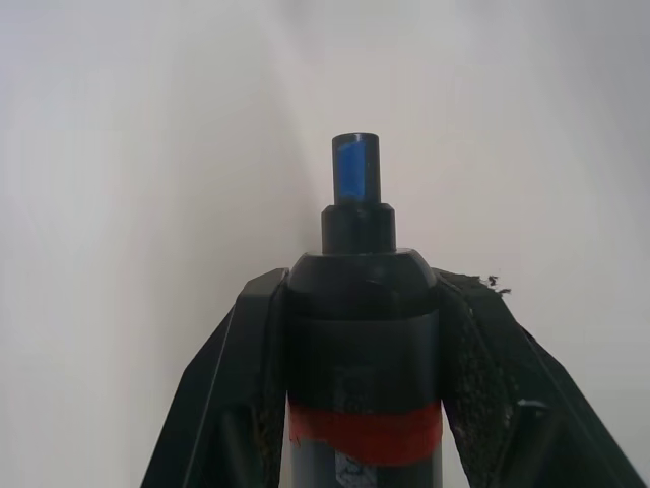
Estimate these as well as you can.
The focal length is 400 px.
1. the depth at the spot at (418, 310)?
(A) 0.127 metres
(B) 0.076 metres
B
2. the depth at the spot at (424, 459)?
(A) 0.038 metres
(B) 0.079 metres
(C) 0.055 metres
B
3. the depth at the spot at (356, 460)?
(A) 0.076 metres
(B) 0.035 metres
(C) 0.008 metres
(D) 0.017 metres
A
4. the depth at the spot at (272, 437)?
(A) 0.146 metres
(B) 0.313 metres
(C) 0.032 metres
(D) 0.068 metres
D
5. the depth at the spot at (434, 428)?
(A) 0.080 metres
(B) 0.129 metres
A
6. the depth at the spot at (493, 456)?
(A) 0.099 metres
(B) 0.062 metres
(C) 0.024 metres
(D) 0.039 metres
B
